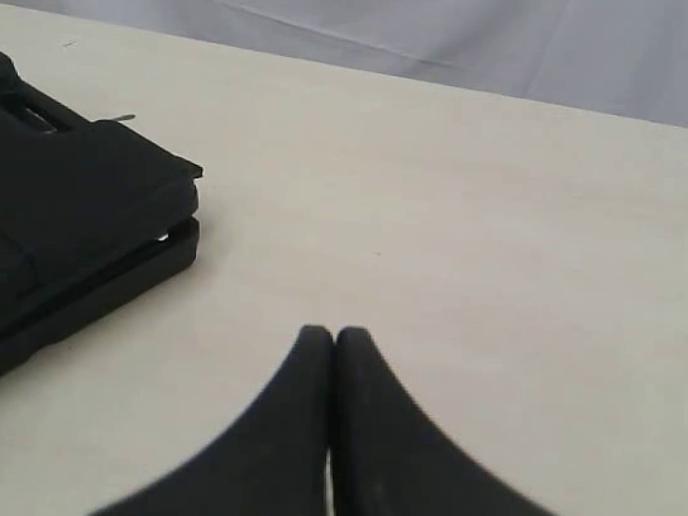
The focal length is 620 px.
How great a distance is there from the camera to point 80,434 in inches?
11.02

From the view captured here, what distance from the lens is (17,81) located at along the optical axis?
427 mm

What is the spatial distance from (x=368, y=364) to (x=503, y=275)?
317 mm

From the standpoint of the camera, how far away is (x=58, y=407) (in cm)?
28.8

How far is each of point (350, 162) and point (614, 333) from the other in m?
0.22

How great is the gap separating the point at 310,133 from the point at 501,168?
15.7 cm

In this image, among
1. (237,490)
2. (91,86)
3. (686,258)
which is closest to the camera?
(237,490)

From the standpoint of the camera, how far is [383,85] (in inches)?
23.68

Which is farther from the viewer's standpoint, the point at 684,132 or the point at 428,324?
the point at 684,132

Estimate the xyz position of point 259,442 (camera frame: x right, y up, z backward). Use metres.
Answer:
(-0.010, -0.022, -0.076)

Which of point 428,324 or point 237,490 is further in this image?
point 428,324

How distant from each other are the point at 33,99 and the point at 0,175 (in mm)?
127

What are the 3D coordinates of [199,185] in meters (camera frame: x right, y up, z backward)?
(-0.102, 0.051, -0.433)

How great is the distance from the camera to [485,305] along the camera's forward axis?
379 millimetres

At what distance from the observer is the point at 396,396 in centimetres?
9.2

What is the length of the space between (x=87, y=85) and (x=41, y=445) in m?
0.36

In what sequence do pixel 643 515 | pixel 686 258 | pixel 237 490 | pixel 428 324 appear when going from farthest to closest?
pixel 686 258 → pixel 428 324 → pixel 643 515 → pixel 237 490

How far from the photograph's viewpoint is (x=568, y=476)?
30.0 centimetres

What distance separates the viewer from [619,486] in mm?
300

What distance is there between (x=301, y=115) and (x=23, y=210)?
11.00 inches

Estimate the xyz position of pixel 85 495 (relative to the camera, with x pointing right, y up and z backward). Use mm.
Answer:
(-106, -97, -261)

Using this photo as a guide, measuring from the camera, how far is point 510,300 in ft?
1.27
